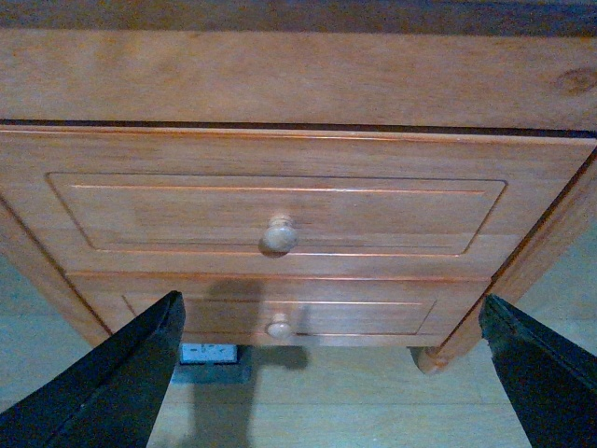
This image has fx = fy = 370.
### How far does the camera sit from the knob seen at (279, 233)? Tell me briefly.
242 mm.

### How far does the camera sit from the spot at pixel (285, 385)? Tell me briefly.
504 mm.

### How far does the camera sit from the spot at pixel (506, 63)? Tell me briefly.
173 mm.

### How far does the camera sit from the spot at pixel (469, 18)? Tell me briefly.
158 mm.

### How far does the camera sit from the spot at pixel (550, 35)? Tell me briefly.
164 mm.

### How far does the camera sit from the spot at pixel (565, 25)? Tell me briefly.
161 mm.

